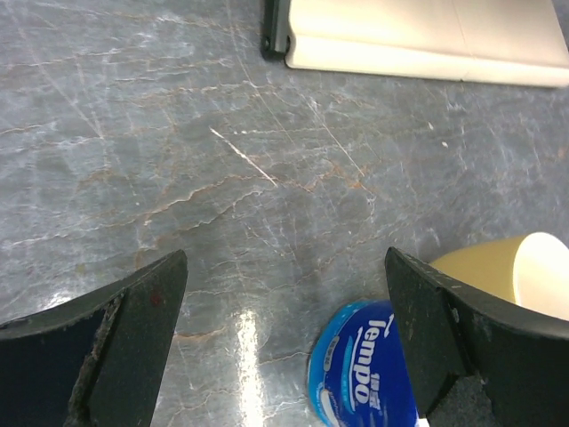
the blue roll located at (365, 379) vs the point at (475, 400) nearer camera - the point at (475, 400)
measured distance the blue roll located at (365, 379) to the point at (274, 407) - 82 mm
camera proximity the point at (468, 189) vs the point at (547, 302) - the point at (547, 302)
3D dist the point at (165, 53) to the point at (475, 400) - 287 mm
